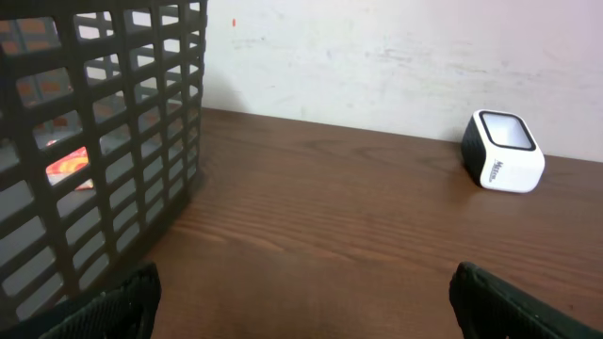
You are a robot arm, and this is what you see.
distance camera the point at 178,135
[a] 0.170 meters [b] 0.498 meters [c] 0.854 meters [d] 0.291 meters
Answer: d
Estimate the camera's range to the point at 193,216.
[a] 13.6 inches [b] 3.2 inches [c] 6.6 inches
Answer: a
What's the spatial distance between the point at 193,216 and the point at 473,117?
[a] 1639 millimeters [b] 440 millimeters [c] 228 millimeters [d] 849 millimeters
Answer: b
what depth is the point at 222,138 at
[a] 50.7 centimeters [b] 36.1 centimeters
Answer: a
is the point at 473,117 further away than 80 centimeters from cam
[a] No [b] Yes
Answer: a
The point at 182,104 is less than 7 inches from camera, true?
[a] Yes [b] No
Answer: b
